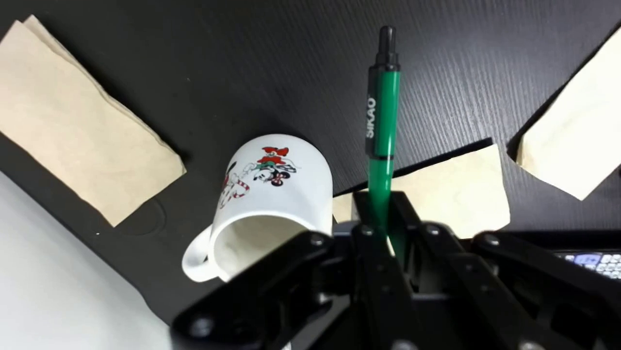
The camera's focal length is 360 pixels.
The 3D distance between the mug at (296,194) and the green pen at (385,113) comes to 12 cm.
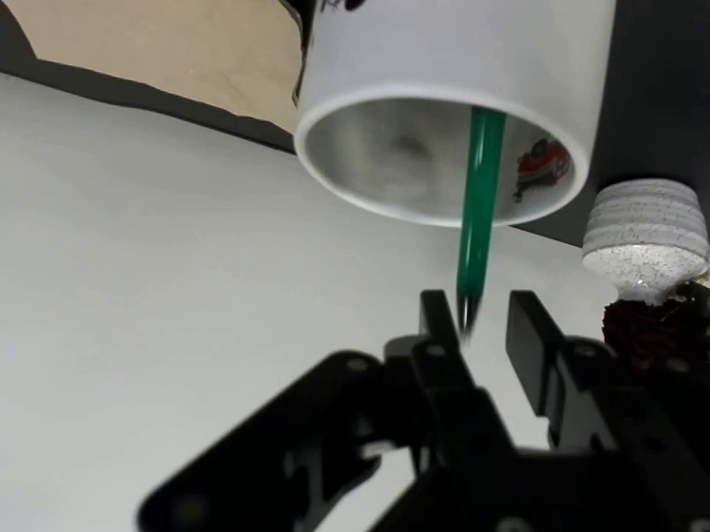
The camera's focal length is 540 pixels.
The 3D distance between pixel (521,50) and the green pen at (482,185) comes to 4 cm.
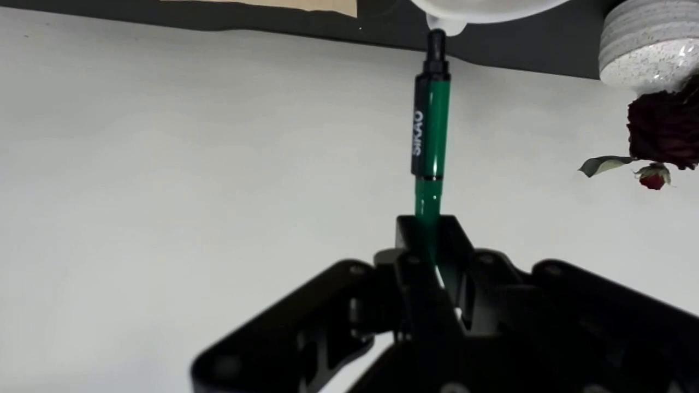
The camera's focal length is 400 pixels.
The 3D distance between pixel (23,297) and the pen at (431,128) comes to 54 cm.
